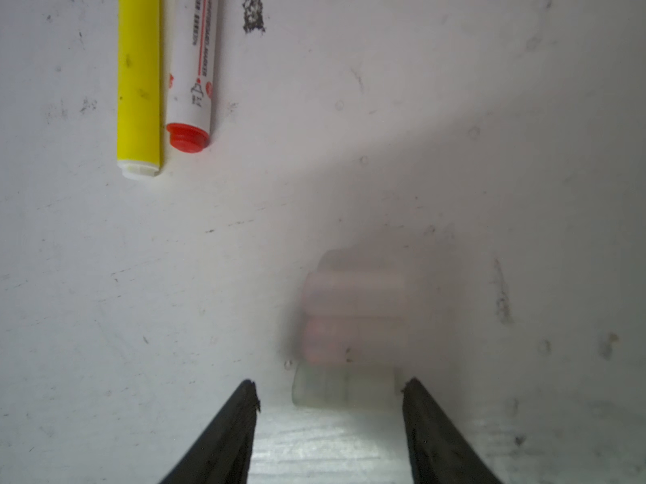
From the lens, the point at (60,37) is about 14.7 centimetres away.
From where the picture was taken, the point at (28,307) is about 14.9 centimetres away.
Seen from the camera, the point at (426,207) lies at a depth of 9.9 centimetres.
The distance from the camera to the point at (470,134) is 9.5 centimetres.
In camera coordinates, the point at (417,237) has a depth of 10.0 centimetres.
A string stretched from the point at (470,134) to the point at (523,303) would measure 5.8 centimetres.
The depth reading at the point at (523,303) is 9.1 centimetres.
